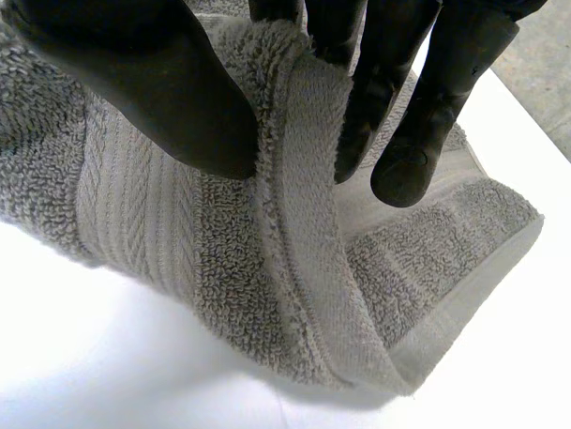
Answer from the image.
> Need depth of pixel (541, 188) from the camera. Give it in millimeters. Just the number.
397
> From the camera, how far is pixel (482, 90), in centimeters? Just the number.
50.5
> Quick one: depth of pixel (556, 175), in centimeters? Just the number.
44.8
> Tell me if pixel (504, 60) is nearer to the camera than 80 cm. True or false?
true
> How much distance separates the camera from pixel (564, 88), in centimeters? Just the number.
51.5
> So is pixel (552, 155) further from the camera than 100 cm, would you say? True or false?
false
